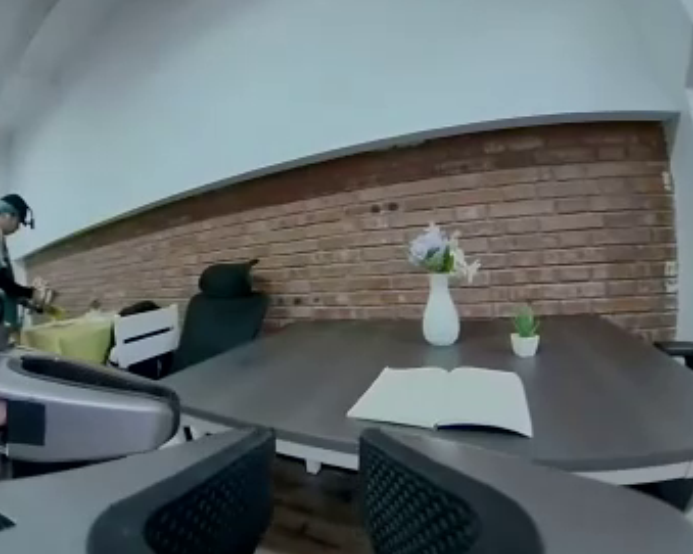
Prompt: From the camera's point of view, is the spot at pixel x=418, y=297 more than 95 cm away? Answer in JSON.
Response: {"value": true}

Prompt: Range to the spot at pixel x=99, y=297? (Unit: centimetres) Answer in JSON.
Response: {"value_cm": 206.0}

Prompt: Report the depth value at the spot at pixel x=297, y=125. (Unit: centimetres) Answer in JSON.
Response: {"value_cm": 118.8}

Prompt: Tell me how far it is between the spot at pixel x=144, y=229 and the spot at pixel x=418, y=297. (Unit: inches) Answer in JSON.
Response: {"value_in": 68.6}

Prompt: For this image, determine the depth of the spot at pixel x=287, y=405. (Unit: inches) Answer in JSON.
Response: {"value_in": 22.5}

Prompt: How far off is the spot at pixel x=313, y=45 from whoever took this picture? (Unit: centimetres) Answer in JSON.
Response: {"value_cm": 112.5}

